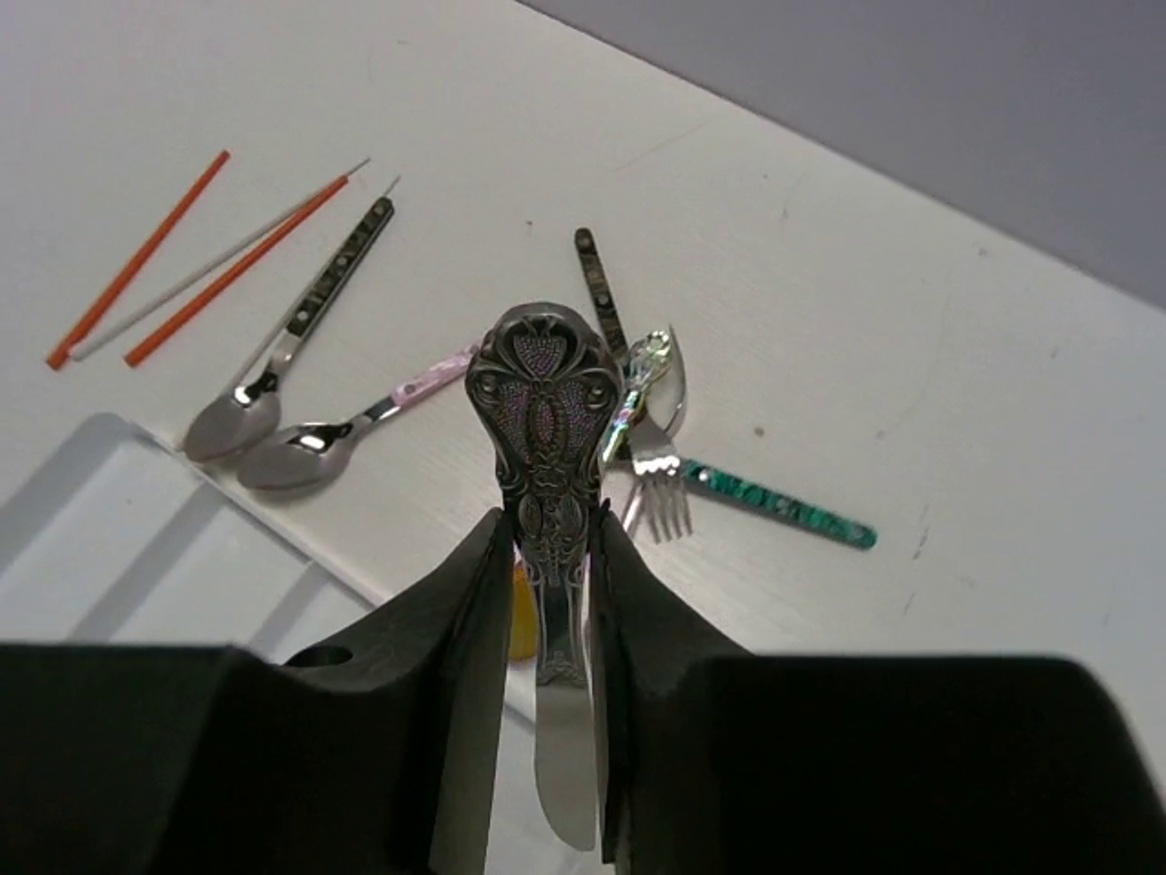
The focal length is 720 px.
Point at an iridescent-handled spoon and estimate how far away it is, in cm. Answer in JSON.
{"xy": [310, 454], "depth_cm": 40.9}
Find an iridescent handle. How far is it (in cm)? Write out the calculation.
Location: (778, 505)
Endpoints: (682, 469), (873, 542)
Apparent span = sqrt((873 - 682)**2 + (542 - 469)**2) = 204 px
Real span ~ 11.6 cm
Distance = focal length * real span / apparent span = 720 * 11.6 / 204 = 40.9 cm
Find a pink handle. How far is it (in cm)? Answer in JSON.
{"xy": [450, 369], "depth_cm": 43.9}
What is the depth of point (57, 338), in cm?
45.7
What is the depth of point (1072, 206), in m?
0.455
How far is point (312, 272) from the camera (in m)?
0.471
